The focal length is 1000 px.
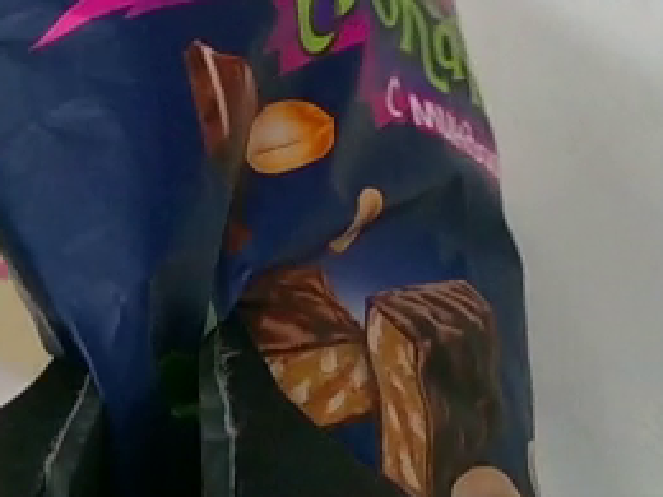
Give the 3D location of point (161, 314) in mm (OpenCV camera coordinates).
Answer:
(-20, 8, 116)

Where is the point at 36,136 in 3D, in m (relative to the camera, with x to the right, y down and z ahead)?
(-0.036, -0.014, 0.119)

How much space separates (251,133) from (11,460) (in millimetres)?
73

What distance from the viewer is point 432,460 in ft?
0.56

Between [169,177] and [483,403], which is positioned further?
[483,403]

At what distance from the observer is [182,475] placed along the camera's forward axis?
0.12 metres

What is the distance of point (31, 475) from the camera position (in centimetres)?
8.2

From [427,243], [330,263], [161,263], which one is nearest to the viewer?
[161,263]

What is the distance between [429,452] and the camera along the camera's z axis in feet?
0.56

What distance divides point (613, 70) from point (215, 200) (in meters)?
0.34

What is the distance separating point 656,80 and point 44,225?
1.185ft

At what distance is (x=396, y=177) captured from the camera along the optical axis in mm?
180

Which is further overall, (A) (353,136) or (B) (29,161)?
(A) (353,136)

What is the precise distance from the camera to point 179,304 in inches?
4.71

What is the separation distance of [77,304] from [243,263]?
36 millimetres

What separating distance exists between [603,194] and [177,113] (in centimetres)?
31.8

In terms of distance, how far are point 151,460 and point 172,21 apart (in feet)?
0.19

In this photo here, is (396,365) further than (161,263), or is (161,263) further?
(396,365)

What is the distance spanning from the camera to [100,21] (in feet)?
0.41

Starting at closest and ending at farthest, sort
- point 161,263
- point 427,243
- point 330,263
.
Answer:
1. point 161,263
2. point 330,263
3. point 427,243

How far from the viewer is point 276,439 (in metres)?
0.09

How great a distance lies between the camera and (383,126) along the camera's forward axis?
0.587ft

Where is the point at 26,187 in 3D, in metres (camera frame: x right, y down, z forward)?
(-0.037, -0.007, 0.117)
